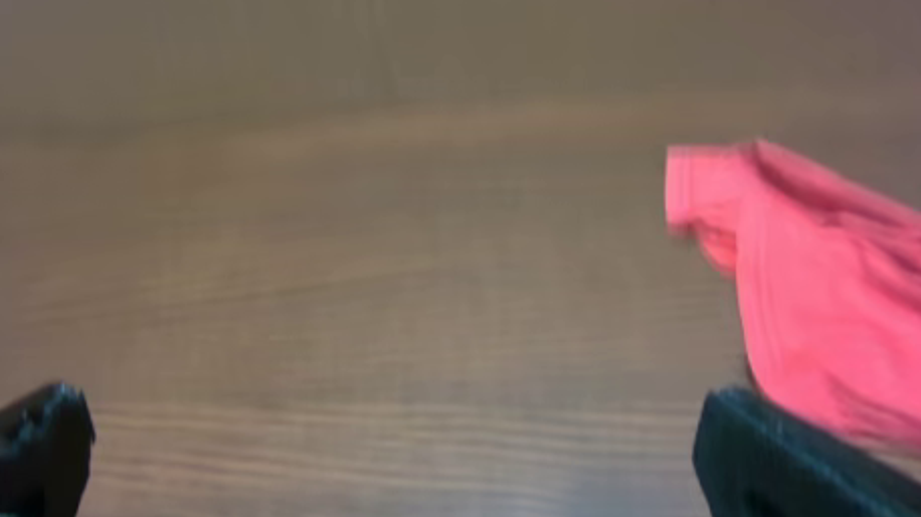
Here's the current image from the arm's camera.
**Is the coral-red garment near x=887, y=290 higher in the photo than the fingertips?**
yes

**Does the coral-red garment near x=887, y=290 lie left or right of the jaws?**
right

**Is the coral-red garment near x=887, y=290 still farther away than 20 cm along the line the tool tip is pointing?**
yes

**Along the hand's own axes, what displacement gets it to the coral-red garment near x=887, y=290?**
28.9 cm to the right, then 14.5 cm down, then 24.8 cm forward

